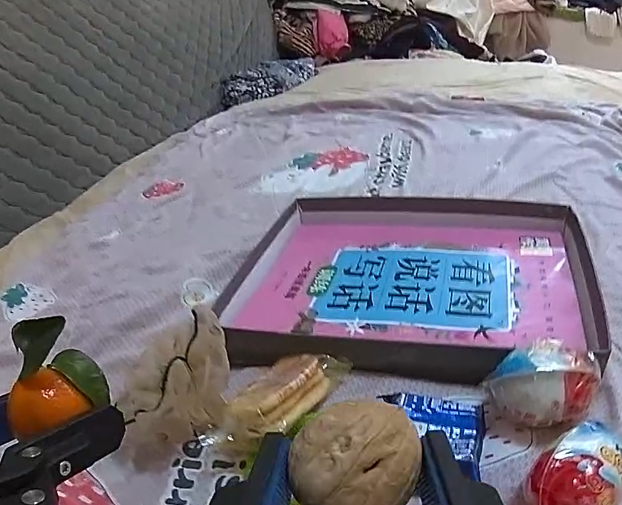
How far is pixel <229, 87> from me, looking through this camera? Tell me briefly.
About 137.7 centimeters from the camera.

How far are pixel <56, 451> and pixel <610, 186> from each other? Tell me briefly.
They're about 61.6 centimeters apart.

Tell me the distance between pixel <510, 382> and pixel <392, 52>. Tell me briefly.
roughly 187.6 centimeters

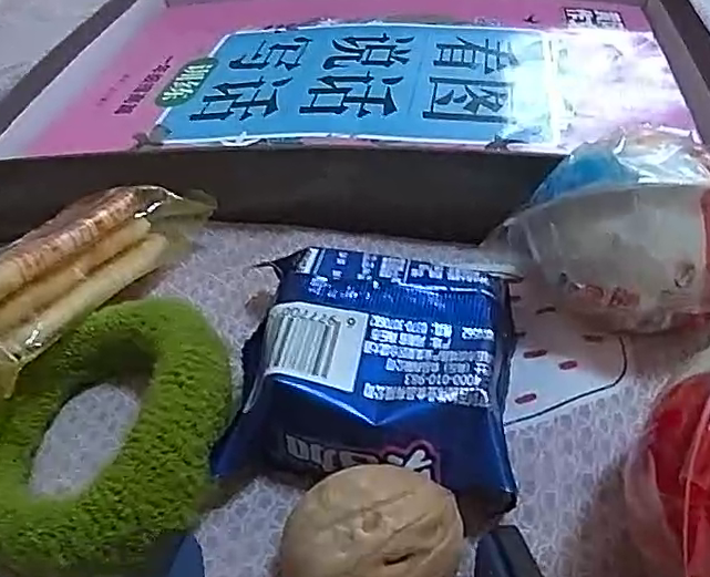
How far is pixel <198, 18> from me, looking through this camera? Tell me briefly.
About 37.2 centimeters from the camera.

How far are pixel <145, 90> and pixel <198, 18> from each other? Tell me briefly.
They're about 8.9 centimeters apart.

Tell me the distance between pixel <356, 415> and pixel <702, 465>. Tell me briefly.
roughly 6.5 centimeters

